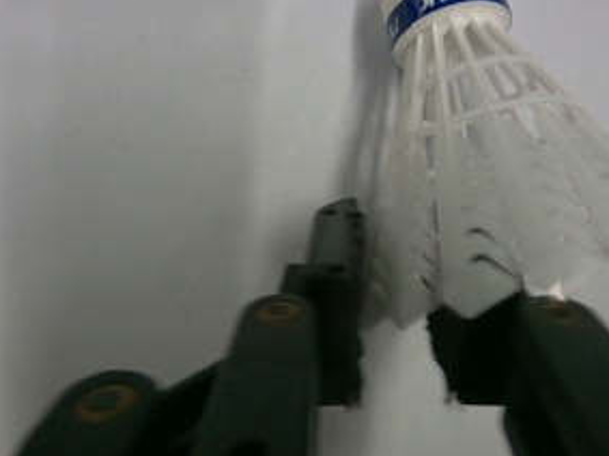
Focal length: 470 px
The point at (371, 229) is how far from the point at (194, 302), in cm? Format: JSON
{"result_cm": 4.7}

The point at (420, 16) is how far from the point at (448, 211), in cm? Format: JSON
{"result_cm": 4.5}

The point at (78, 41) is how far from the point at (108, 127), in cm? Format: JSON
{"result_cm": 2.1}

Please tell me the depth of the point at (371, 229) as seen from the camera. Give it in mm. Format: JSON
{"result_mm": 113}

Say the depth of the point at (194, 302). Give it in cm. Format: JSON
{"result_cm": 11.9}

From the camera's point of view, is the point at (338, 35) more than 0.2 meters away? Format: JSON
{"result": false}

